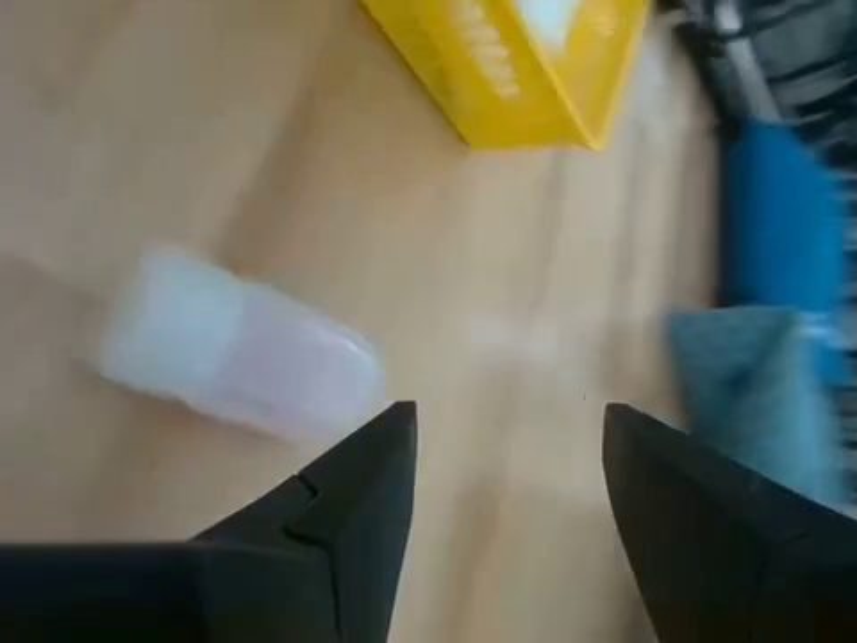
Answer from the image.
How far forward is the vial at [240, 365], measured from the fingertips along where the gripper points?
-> 0.021 m
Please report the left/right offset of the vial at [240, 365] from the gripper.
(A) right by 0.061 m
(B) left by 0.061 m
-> B
